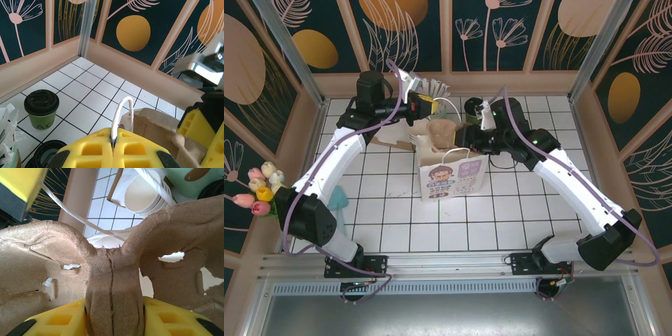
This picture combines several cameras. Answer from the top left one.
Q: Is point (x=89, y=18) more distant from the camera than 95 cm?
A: nope
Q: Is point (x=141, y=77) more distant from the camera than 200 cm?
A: nope
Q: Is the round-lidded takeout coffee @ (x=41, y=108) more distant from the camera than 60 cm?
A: nope
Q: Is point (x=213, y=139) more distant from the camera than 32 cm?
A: nope
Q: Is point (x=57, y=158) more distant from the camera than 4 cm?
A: yep
